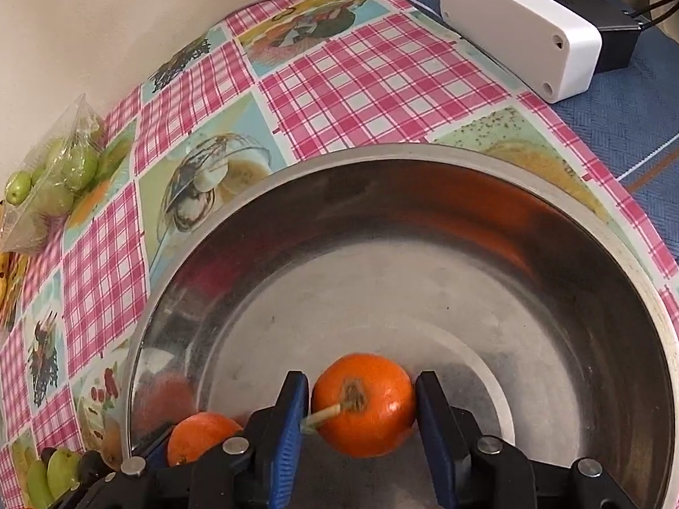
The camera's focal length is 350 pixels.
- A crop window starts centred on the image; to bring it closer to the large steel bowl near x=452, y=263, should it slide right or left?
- Right.
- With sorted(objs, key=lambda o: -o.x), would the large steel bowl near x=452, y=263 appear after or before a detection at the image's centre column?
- Before.
